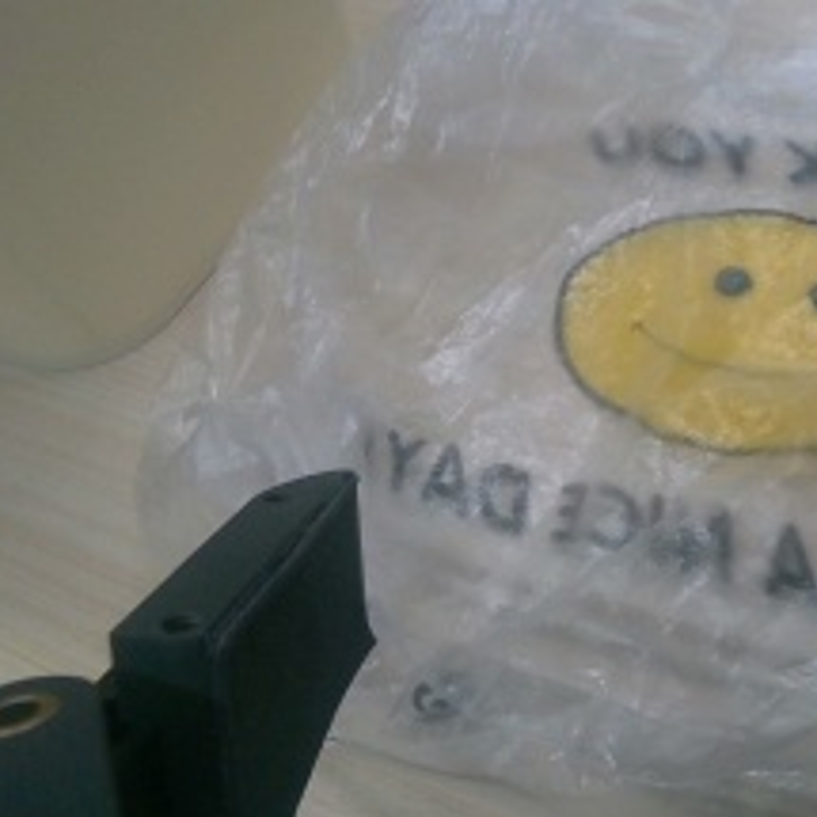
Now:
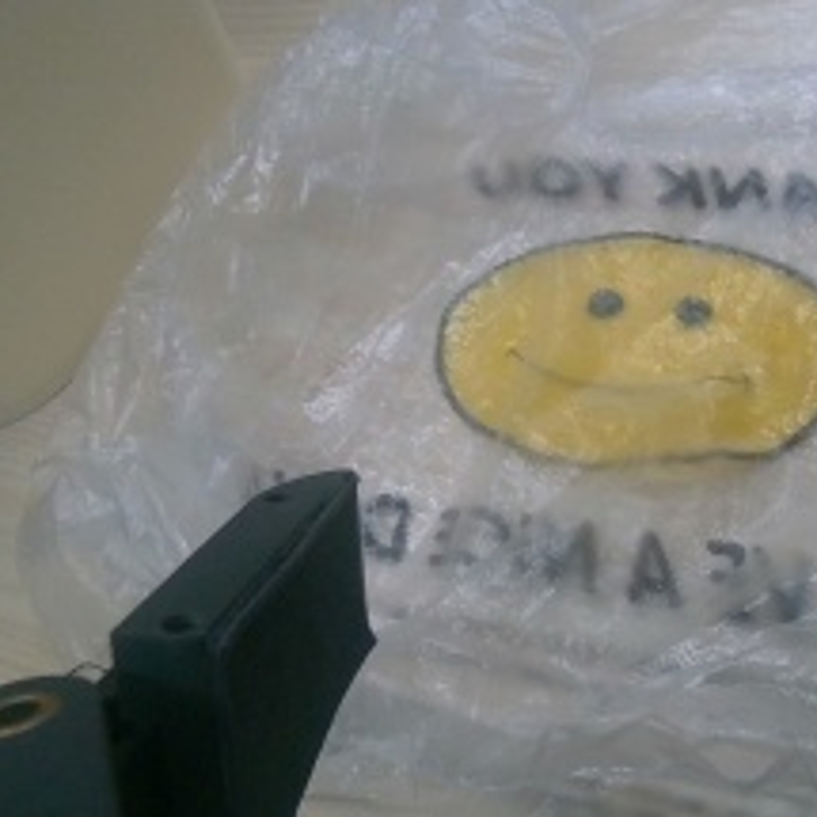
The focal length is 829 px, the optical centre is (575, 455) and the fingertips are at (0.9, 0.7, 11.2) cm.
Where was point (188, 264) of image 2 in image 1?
[319, 210]
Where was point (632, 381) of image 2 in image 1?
[764, 366]
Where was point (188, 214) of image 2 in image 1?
[316, 157]
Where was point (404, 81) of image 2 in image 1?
[546, 33]
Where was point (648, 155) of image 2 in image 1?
[783, 130]
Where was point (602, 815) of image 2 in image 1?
[736, 813]
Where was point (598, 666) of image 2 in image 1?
[747, 663]
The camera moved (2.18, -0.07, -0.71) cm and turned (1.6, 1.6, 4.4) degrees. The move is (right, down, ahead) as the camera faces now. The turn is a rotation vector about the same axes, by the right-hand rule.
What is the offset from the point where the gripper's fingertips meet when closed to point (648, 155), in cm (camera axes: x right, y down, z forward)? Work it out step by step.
Same point in image 1: (783, 130)
Lens distortion: small
Without the rotation = (783, 130) rotated by (-1.6, -1.6, -4.4) degrees = (732, 145)
Shift in x = 732 - 648 = 84 px
Pixels from centre = 732 - 575 = 157 px
Depth = (focal length * move right - pixels from centre * move ahead) / shift = (829 * 2.18 - 157 * (-0.71)) / 84 = (1807.22 - (-111.47)) / 84 = 1918.69 / 84 = 22.8 cm
Right of the camera = (x - centre x) * depth / focal length = (648 - 575) * 22.8 / 829 = 2.0 cm
Down from the camera = (y - centre y) * depth / focal length = (155 - 455) * 22.8 / 829 = -8.3 cm
From the fingertips = (right, down, depth) - fingertips = (2.0, -8.3, 22.8) - (0.9, 0.7, 11.2) = (1.1, -9.0, 11.6) cm
If I closed now, would that point be between the fingertips? no
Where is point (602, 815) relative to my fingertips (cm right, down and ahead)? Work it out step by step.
Same point in image 1: (736, 813)
Lens distortion: small
Without the rotation = (736, 813) rotated by (-1.6, -1.6, -4.4) degrees = (742, 826)
Shift in x = 742 - 602 = 140 px
Pixels from centre = 742 - 575 = 167 px
Depth = (focal length * move right - pixels from centre * move ahead) / shift = (829 * 2.18 - 167 * (-0.71)) / 140 = (1807.22 - (-118.57)) / 140 = 1925.79 / 140 = 13.8 cm
Right of the camera = (x - centre x) * depth / focal length = (602 - 575) * 13.8 / 829 = 0.4 cm
Down from the camera = (y - centre y) * depth / focal length = (815 - 455) * 13.8 / 829 = 6.0 cm
From the fingertips = (right, down, depth) - fingertips = (0.4, 6.0, 13.8) - (0.9, 0.7, 11.2) = (-0.5, 5.3, 2.6) cm
If I closed now, would that point be between the fingertips? no
